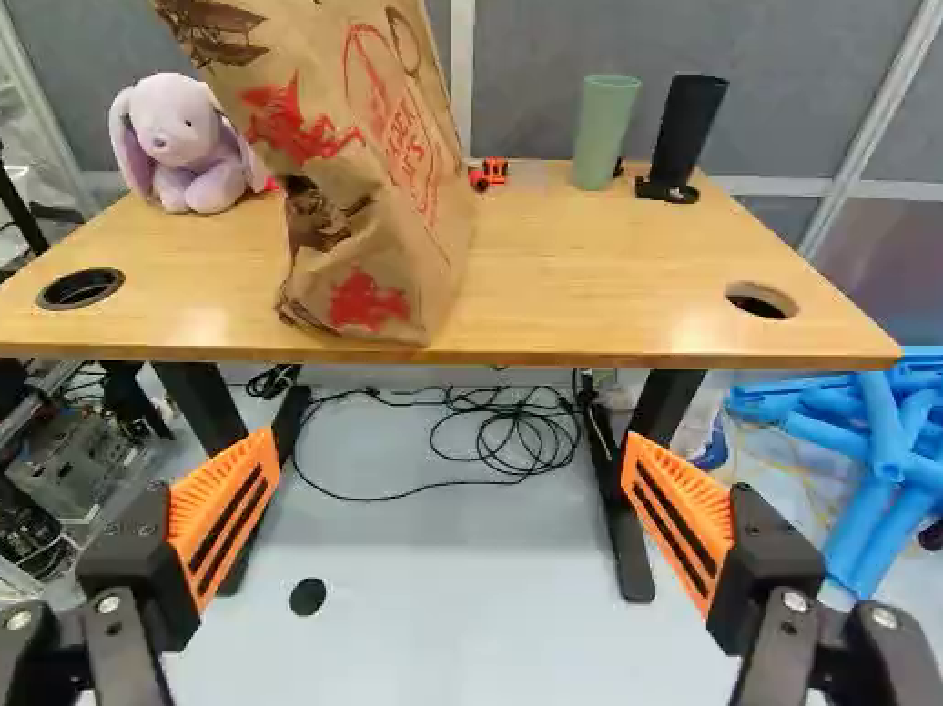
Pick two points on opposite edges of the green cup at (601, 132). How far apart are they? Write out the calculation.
True size ≈ 8.1 cm
Edge pixels: (577, 128), (625, 136)
Apparent size = √((625 - 577)² + (136 - 128)²) = 49 px
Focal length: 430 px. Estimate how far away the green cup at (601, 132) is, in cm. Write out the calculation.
Distance = focal length × true size / apparent size = 430 × 8.1 / 49 = 71.1 cm
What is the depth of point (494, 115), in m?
0.892
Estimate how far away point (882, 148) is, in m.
0.944
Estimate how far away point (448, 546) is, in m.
1.008
